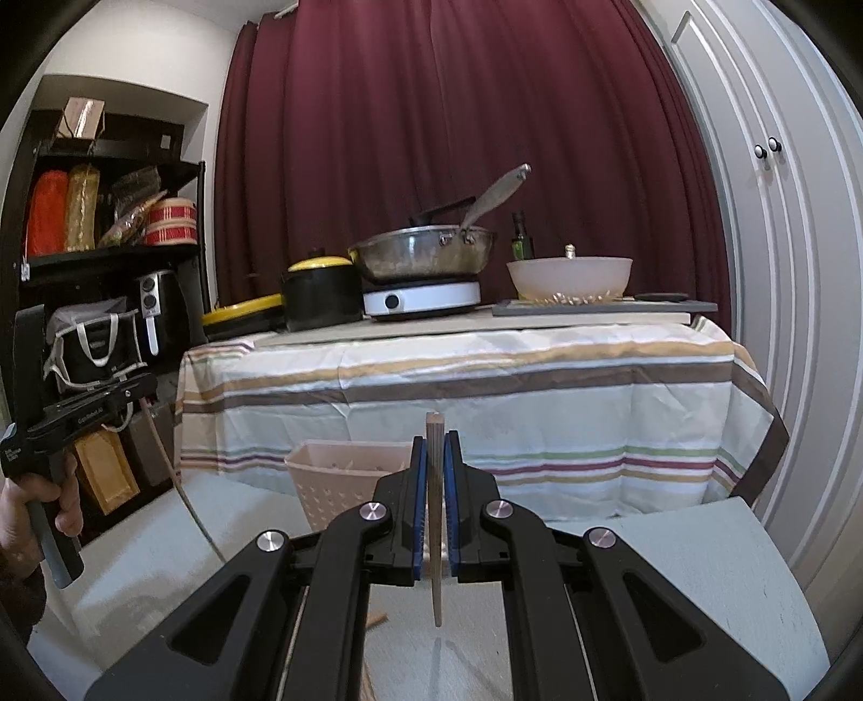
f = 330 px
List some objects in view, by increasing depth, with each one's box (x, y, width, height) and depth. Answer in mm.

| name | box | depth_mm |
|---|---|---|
| pink plastic basket | [285, 441, 127, 91] | 307 |
| striped tablecloth | [175, 318, 613, 202] | 432 |
| white plastic bowl | [508, 257, 125, 47] | 462 |
| metal wok | [348, 164, 183, 120] | 563 |
| white portable stove | [364, 279, 117, 42] | 598 |
| black pot | [281, 256, 83, 76] | 720 |
| dark glass bottle | [511, 210, 24, 50] | 782 |
| black pot | [202, 294, 83, 48] | 796 |
| black air fryer | [136, 270, 54, 96] | 797 |

